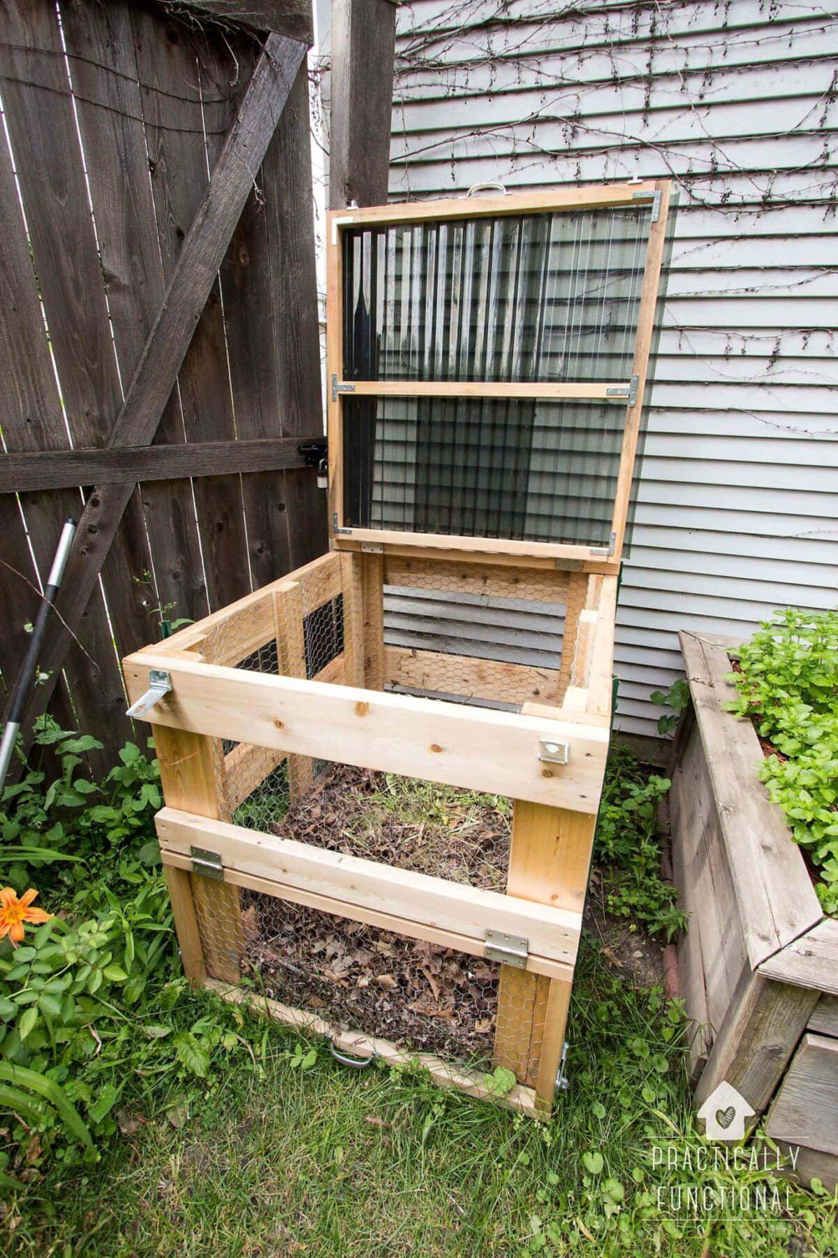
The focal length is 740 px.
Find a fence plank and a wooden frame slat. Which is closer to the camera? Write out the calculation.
Fence plank: at (179, 322), depth ≈ 181.8 cm
Wooden frame slat: at (377, 729), depth ≈ 120.9 cm
Compare the depths: 120.9 < 181.8
Answer: wooden frame slat
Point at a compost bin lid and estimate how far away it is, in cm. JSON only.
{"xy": [490, 370], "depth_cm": 176.1}
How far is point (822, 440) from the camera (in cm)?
214.4
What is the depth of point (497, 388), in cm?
173.7
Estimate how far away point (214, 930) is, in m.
1.533
